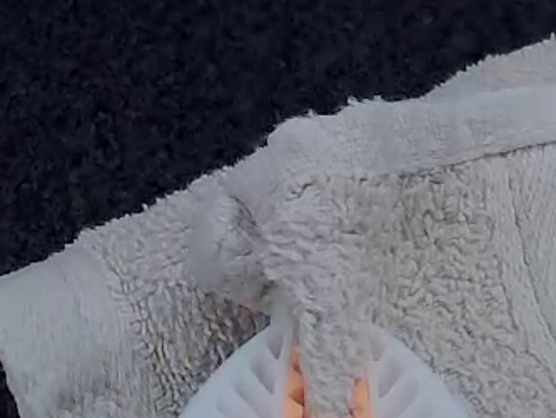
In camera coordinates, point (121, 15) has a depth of 18.7 cm.
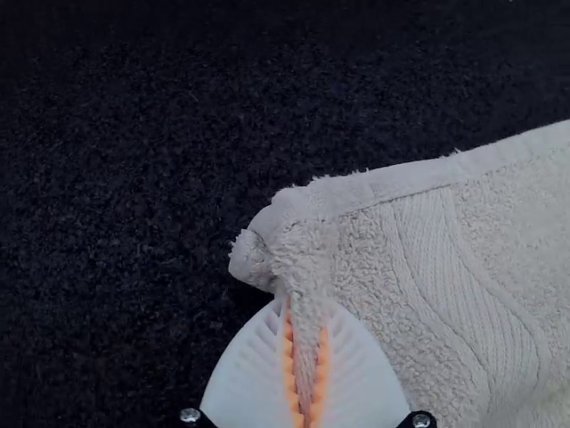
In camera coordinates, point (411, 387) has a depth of 10.4 cm.
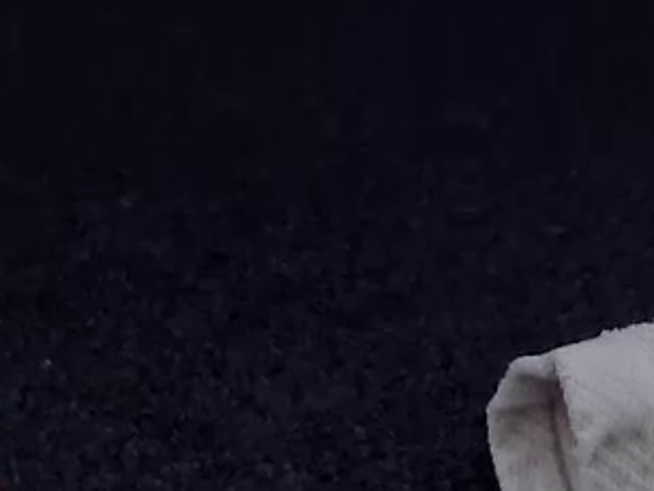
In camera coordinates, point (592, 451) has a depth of 19.6 cm.
